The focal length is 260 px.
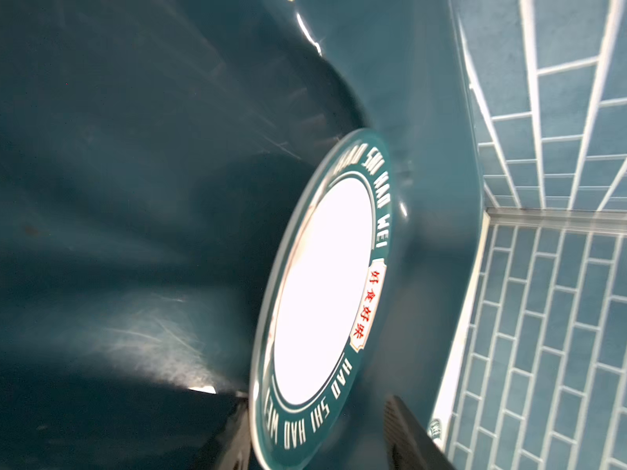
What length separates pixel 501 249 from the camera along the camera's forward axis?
62.0cm

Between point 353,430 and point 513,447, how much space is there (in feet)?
2.096

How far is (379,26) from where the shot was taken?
0.118 meters

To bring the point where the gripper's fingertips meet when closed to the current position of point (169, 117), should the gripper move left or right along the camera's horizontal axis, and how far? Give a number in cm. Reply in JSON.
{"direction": "left", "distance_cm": 5.3}

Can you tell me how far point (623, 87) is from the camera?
0.206m

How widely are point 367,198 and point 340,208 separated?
0.076 ft

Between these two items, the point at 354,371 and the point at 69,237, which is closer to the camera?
the point at 69,237

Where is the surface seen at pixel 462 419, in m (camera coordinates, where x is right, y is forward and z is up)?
(0.380, 0.638, -0.440)

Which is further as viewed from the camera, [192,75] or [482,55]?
[482,55]

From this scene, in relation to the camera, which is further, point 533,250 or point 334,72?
point 533,250

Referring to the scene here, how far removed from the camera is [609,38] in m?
0.166

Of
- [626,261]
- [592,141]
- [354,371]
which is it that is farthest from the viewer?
[626,261]

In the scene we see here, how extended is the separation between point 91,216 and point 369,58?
5.37 inches

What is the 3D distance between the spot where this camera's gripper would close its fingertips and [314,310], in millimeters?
65

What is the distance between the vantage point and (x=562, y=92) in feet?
0.737

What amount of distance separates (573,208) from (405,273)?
20.67 inches

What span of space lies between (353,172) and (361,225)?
5.1cm

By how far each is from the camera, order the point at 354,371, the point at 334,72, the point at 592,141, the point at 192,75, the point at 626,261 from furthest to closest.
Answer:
the point at 626,261 → the point at 592,141 → the point at 354,371 → the point at 334,72 → the point at 192,75

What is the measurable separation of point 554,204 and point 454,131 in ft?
1.744

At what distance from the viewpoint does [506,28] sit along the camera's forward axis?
0.173 m

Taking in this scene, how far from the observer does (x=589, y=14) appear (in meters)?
0.154

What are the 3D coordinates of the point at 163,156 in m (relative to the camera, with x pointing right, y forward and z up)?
(-0.053, 0.095, 0.026)

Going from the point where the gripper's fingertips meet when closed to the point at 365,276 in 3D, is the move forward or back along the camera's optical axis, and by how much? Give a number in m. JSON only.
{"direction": "forward", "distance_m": 0.105}

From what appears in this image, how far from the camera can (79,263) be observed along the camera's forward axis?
86 mm

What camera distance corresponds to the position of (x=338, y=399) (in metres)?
0.179

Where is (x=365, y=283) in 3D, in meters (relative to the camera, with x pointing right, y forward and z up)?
(0.040, 0.199, -0.035)

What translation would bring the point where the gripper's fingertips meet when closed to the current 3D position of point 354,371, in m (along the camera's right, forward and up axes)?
(0.029, 0.103, -0.044)
